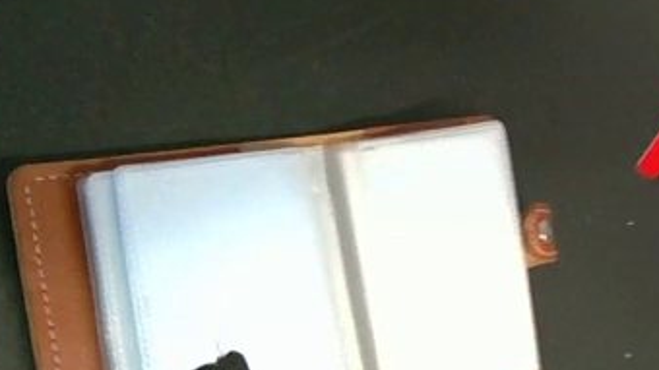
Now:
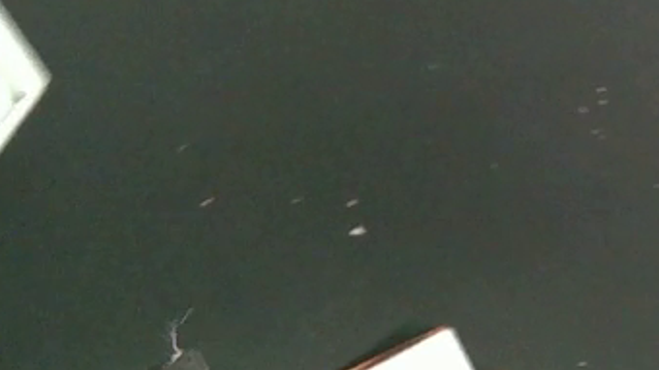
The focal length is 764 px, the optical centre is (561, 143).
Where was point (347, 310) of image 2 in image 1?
[370, 51]
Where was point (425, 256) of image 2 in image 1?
[487, 19]
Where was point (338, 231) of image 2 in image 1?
out of view
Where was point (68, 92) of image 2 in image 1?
out of view
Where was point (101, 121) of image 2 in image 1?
out of view
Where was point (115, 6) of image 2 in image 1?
out of view
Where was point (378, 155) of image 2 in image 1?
out of view
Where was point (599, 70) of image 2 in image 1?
out of view
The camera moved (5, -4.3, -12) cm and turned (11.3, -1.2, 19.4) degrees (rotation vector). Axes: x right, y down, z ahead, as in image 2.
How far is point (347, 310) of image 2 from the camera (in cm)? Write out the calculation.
In image 1: (370, 51)
Lens distortion: small
Without the rotation = (370, 51) rotated by (-11.3, 1.2, -19.4) degrees = (392, 265)
Parallax in x = 392 - 347 = 45 px
Pixels from centre = 392 - 561 = -169 px
Depth = (focal length * move right - pixels from centre * move ahead) / parallax = (764 * 5 - (-169) * (-12)) / 45 = (3820 - 2028) / 45 = 1792 / 45 = 39.8 cm
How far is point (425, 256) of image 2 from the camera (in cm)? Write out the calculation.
In image 1: (487, 19)
Lens distortion: small
Without the rotation = (487, 19) rotated by (-11.3, 1.2, -19.4) degrees = (492, 197)
Parallax in x = 492 - 425 = 67 px
Pixels from centre = 492 - 561 = -69 px
Depth = (focal length * move right - pixels from centre * move ahead) / parallax = (764 * 5 - (-69) * (-12)) / 67 = (3820 - 828) / 67 = 2992 / 67 = 44.7 cm
